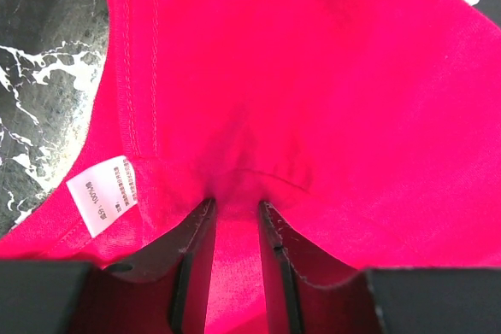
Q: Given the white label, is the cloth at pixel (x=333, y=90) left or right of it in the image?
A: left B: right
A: B
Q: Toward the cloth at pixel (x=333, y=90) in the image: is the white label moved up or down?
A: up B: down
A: A
